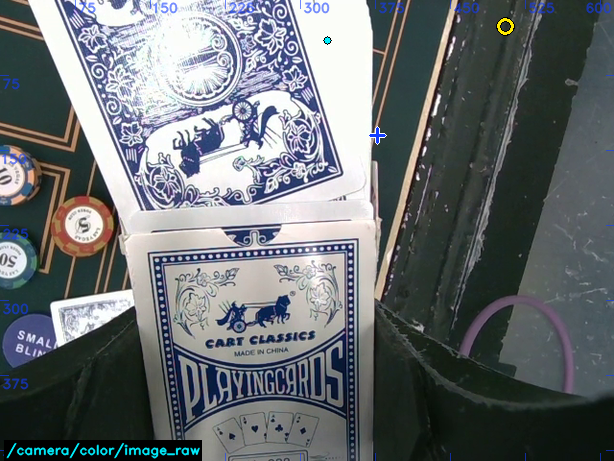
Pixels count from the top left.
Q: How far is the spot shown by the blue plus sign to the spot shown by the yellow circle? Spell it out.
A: thirteen centimetres
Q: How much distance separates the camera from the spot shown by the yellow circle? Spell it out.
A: thirty-three centimetres
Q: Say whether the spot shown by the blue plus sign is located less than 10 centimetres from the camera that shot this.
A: no
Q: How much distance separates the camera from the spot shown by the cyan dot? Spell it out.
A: ten centimetres
